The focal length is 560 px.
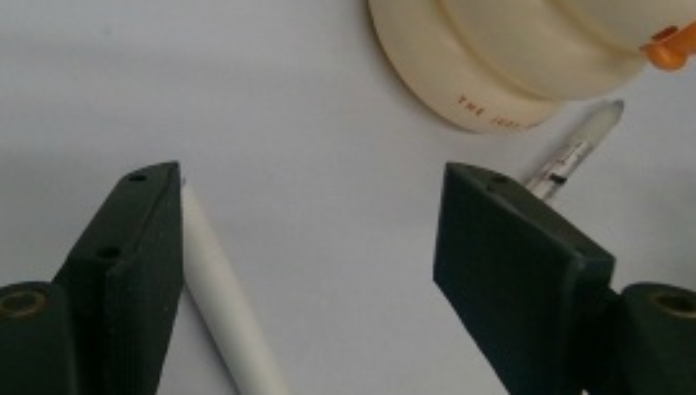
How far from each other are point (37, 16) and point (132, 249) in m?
0.109

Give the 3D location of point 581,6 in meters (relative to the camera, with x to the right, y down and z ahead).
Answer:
(0.066, -0.055, 0.172)

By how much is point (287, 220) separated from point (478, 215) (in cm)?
8.5

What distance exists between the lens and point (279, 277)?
0.548 feet

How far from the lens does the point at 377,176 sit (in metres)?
0.202

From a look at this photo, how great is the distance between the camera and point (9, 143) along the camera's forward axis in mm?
130

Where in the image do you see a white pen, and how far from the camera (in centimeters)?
(243, 344), 14.9 centimeters

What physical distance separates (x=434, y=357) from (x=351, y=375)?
35mm

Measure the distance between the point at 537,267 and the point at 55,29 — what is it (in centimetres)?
13.7

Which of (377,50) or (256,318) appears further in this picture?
(377,50)

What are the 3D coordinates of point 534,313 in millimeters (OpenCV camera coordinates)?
(27, 17, 88)

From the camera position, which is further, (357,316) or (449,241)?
(357,316)

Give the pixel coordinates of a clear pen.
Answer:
[576, 151]

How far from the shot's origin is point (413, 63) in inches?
8.22

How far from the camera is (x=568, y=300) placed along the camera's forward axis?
0.082 m

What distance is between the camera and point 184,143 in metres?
0.160

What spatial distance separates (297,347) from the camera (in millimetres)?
164

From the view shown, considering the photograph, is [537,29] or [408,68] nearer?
[537,29]

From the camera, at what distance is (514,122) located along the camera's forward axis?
0.221 m
